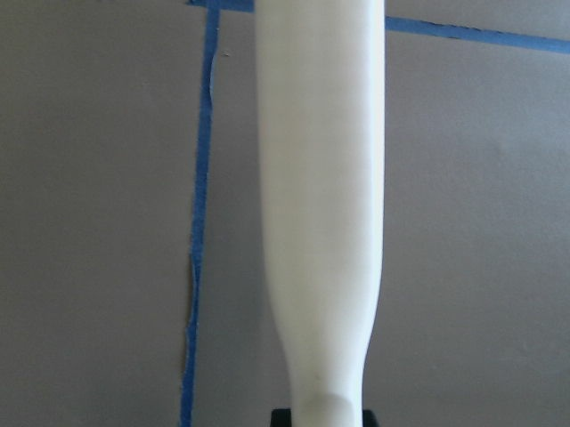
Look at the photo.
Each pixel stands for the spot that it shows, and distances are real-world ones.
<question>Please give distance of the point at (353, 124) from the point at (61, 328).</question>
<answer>12.4 in.</answer>
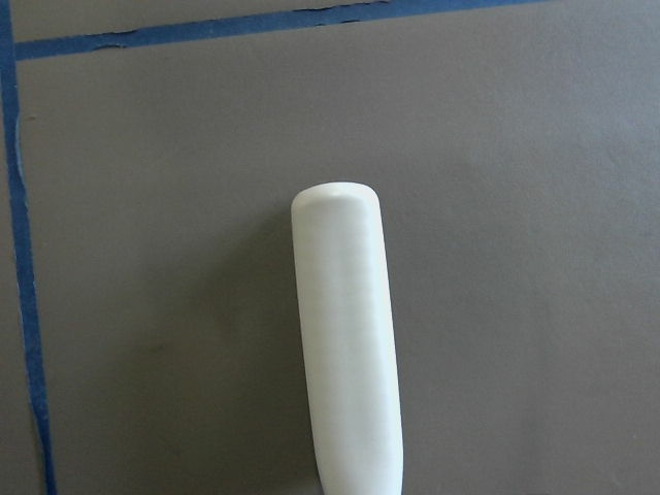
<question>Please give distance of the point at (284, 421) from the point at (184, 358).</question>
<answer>2.6 in.</answer>
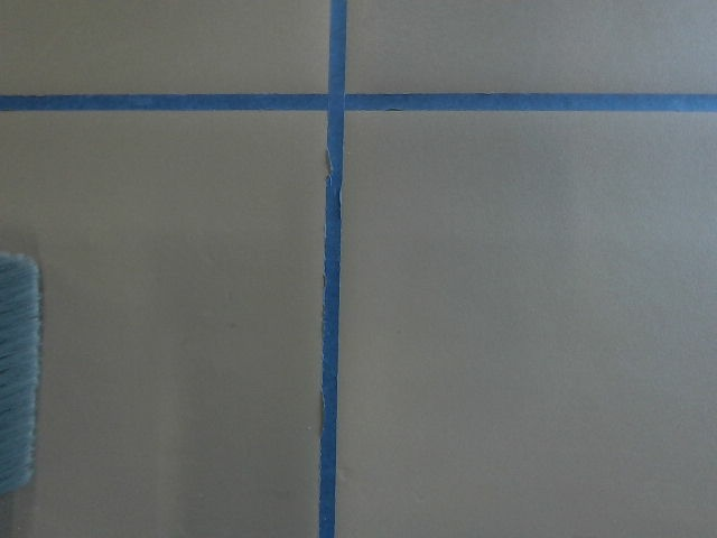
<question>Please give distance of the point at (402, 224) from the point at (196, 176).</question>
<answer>5.2 in.</answer>
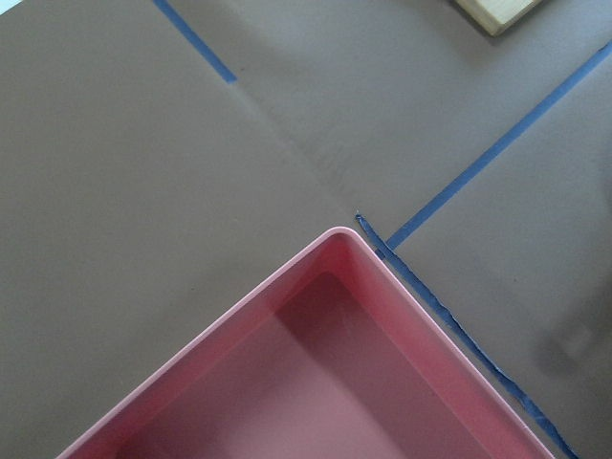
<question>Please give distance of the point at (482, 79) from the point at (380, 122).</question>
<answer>4.3 in.</answer>
